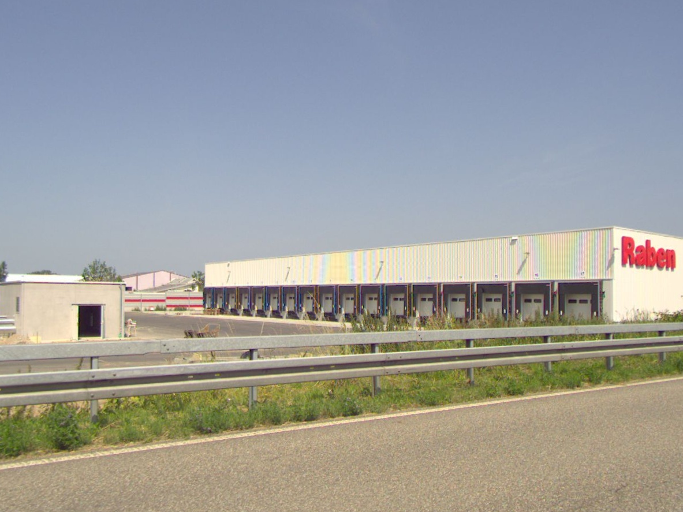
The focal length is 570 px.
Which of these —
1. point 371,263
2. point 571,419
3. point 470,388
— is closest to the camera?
point 571,419

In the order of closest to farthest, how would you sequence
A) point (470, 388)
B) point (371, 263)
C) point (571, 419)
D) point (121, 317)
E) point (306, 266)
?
point (571, 419), point (470, 388), point (121, 317), point (371, 263), point (306, 266)

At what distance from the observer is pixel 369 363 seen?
777cm

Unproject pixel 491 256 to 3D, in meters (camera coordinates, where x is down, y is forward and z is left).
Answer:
(0.10, 57.23, -14.12)

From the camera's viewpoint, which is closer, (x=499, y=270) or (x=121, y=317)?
(x=121, y=317)

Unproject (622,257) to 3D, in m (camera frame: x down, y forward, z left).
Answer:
(0.23, 50.84, -22.90)

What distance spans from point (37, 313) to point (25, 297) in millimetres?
1283

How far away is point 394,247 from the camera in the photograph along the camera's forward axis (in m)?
66.4

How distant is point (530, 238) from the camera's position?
5445cm

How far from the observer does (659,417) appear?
709 cm

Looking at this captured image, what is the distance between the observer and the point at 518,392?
27.5ft

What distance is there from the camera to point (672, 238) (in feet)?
190

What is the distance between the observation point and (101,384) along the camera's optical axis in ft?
17.9

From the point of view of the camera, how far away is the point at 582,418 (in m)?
6.86

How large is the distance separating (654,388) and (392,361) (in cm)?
406

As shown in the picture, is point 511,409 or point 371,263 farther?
point 371,263

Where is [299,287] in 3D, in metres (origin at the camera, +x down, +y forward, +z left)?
(4.17, 78.70, 5.85)

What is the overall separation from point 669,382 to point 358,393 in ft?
18.1

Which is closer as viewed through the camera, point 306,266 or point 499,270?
point 499,270

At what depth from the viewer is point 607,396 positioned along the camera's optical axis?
832 cm

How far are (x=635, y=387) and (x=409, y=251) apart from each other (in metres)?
55.8

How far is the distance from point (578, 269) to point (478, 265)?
9598mm

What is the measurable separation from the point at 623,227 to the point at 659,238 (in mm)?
6998
